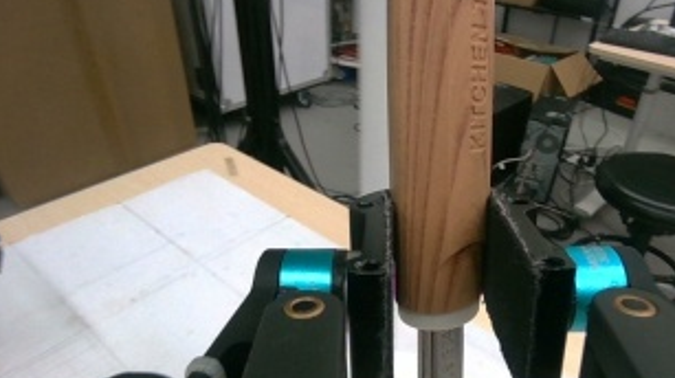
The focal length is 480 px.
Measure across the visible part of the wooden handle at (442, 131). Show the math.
Physical span: about 1.9 cm
Edges: (390, 131), (489, 131)
Apparent span = 489 - 390 = 99 px
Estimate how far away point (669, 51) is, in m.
1.392
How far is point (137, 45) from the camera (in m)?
1.750
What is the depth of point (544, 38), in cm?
293.0
